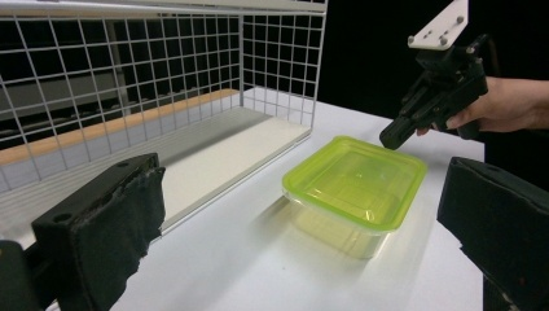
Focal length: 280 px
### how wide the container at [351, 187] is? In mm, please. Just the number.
117

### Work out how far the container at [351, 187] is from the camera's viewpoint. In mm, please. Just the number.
321

